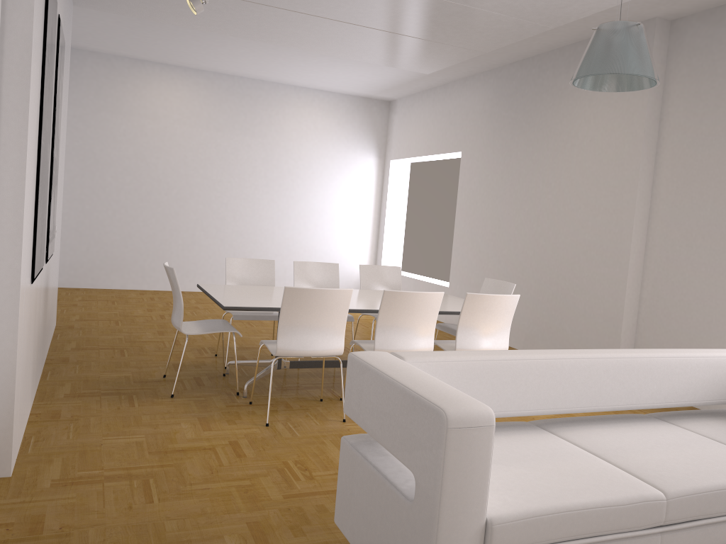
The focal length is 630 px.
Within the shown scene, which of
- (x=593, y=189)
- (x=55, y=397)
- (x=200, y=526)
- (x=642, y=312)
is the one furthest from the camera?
(x=593, y=189)

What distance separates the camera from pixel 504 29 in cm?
605

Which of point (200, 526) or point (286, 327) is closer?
point (200, 526)

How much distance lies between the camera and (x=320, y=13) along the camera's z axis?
6023mm

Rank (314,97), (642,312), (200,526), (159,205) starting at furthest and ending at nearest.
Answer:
(314,97) → (159,205) → (642,312) → (200,526)

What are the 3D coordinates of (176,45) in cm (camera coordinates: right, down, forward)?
(-250, -287, 845)

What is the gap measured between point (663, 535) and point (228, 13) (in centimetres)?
581

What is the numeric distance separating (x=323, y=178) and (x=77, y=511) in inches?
331

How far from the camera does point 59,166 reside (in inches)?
221

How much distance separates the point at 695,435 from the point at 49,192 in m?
4.33

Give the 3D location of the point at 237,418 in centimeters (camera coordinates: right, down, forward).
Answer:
(-84, 107, 420)

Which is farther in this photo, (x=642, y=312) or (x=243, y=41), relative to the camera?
(x=243, y=41)

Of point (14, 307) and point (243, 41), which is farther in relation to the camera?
point (243, 41)

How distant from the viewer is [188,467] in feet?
11.0

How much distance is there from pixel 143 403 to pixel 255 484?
4.89 ft

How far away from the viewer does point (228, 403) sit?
4.50 meters

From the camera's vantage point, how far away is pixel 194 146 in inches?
390

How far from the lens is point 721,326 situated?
17.4 feet

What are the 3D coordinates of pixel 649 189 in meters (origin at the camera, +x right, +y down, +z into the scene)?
(2.75, -0.67, 6.02)

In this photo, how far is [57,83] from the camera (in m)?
4.61

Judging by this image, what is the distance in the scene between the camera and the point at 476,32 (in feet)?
20.4

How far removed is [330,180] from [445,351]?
8.36m

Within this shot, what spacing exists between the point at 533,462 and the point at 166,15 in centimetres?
594
